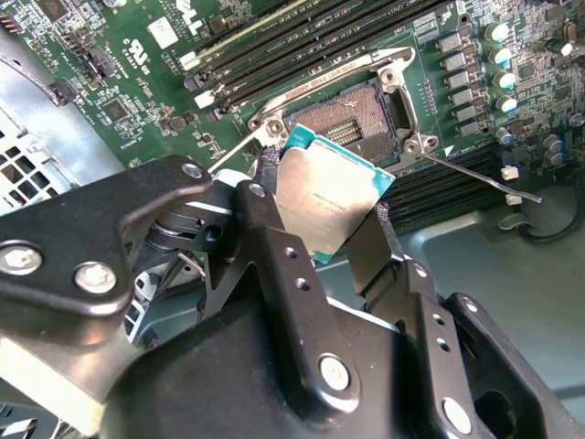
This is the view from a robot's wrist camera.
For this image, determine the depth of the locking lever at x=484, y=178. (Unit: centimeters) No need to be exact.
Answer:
21 centimeters.
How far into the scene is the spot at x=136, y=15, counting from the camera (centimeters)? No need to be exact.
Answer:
19 centimeters.
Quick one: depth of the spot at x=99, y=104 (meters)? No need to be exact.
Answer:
0.22 meters.
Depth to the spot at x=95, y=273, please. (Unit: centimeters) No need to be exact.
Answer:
6 centimeters.
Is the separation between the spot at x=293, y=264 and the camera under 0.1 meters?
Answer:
Yes.
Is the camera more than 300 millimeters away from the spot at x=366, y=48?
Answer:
No.
